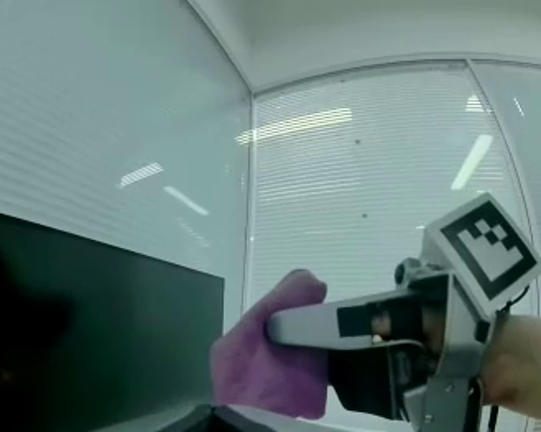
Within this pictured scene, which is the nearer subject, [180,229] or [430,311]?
[430,311]

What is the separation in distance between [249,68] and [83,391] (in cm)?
160.9

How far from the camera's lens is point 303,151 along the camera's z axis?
48.33 inches

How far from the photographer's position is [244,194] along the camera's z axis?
118.9 centimetres

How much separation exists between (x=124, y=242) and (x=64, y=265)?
0.290 metres

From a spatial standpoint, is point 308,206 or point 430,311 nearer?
point 430,311

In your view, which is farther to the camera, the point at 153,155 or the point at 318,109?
the point at 318,109

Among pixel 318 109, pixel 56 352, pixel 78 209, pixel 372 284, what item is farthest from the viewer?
pixel 318 109

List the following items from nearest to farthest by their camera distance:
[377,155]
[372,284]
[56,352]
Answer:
[56,352] → [372,284] → [377,155]

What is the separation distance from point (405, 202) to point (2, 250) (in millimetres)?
1151

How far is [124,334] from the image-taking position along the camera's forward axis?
0.932ft

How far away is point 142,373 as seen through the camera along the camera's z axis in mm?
292

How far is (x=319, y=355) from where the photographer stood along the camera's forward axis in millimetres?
164

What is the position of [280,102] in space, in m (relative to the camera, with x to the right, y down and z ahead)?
(0.066, -0.622, 1.397)

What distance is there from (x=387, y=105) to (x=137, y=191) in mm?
1161

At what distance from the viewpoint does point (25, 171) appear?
31.6 cm

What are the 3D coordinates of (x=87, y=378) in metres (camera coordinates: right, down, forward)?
(-0.227, 0.195, 0.210)

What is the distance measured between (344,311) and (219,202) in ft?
2.818

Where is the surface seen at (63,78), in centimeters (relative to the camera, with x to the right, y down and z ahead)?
(-40.6, -32.8, 41.2)

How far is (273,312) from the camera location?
17.3cm

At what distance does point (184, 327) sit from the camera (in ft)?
1.356

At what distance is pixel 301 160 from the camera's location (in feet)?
3.985

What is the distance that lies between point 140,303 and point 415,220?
38.92 inches
